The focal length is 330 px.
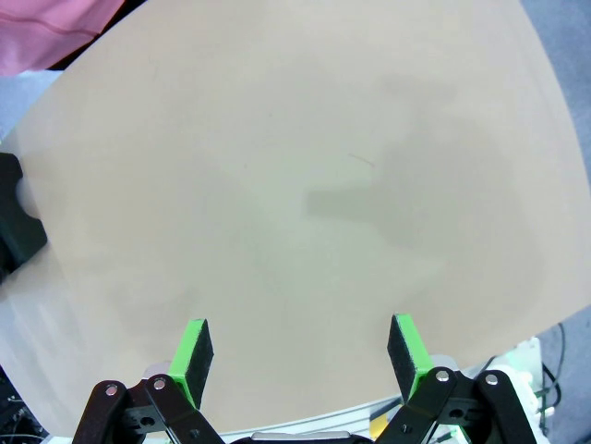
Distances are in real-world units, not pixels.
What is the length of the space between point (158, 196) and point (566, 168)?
48.9 cm

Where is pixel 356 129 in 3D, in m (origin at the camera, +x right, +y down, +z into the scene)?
(0.063, -0.102, 0.329)

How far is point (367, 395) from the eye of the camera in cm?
39.8

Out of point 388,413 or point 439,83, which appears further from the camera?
point 388,413

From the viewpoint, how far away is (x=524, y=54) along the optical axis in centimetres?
27.4

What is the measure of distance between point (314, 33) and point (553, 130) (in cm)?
28.9

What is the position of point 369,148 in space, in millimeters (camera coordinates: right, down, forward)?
(76, -83, 331)

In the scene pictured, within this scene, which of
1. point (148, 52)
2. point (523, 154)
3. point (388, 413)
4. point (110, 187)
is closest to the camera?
point (523, 154)

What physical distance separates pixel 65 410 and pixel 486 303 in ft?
2.685

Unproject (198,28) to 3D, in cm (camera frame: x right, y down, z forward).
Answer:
(-11.2, -23.2, 32.8)

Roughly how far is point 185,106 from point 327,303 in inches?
10.95

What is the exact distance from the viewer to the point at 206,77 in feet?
1.115

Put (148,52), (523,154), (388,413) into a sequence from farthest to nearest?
(388,413) → (148,52) → (523,154)

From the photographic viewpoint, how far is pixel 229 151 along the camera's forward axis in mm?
355

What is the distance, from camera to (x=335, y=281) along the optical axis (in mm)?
369

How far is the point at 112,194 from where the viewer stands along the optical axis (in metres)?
0.391

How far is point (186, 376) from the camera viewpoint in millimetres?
94

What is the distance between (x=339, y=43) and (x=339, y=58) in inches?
0.67

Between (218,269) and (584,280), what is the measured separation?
1.551ft

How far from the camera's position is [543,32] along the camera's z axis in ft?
3.056

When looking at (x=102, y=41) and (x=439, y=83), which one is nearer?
(x=439, y=83)

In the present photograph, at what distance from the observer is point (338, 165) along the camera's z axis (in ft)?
1.116

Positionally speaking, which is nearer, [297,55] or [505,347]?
[297,55]
